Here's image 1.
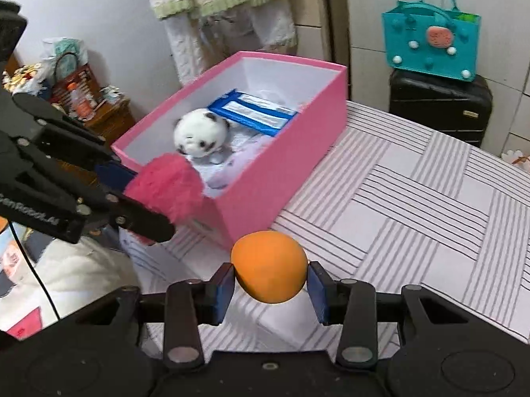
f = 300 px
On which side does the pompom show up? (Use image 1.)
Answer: left
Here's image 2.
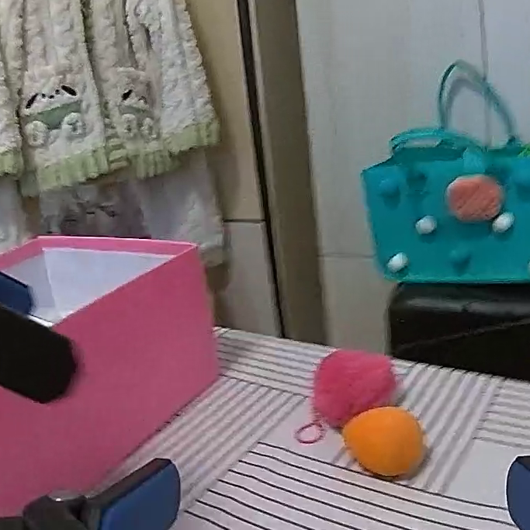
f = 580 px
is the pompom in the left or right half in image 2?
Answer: right
